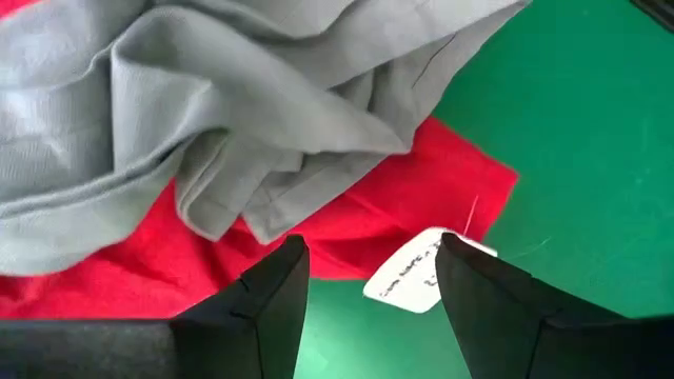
1. I need the actual distance from the spot at (245,46) to the spot at (569,215), not the on-screen one. Roughly is fine. Tell me briefly.
0.17 meters or so.
2. Let me know the depth of the spot at (585,172). Roughly is fine. Tell me briefly.
About 0.17 meters from the camera.
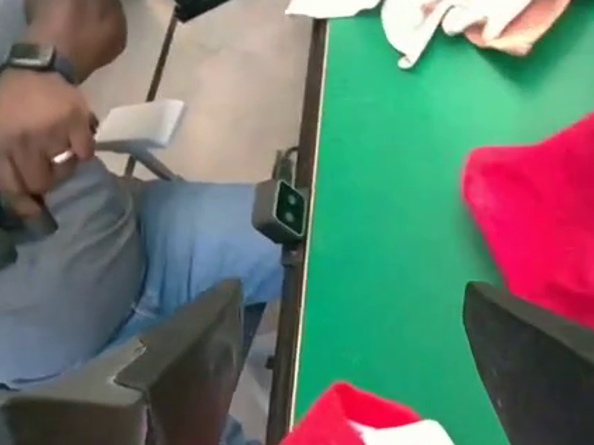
3. I need the actual distance from the spot at (438,228) to the spot at (451,58), not the on-screen one. Roughly is fine. Tell me briefly.
0.18 meters or so.
4. Let me know the depth of the spot at (561,298). Roughly is fine. Tell me briefly.
About 0.24 meters from the camera.
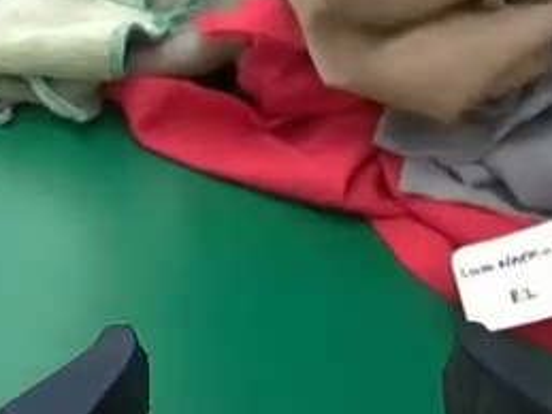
5. I need the actual distance from the spot at (371,233) to the spot at (103,374), not the on-screen one. Roughly is fine. Tell me briefly.
0.25 meters or so.
6. Let me know the depth of the spot at (82,276). Roughly is fine. Tell me briefly.
About 0.27 meters from the camera.
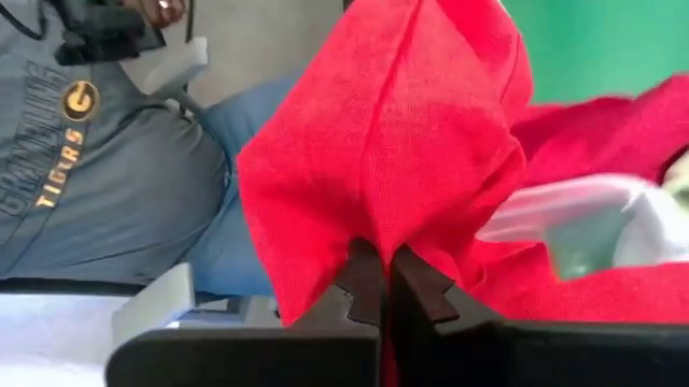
7. I need the actual distance from the spot at (308,317) to the spot at (445,134), not the on-screen one. Roughly is fine. Tell me briefly.
0.07 meters or so.
8. Let me know the depth of the spot at (418,337). Roughly is fine. Tell me briefly.
About 0.07 meters from the camera.
